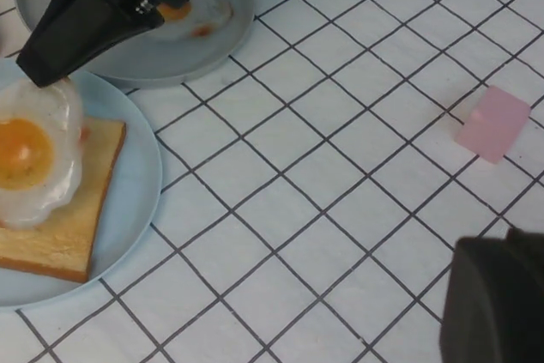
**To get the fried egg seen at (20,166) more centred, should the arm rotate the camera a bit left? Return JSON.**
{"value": "yes"}

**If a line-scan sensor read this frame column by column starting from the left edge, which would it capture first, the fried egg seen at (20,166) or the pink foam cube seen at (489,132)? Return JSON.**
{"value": "the fried egg"}

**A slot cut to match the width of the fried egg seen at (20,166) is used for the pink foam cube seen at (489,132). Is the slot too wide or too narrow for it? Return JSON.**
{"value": "too wide"}

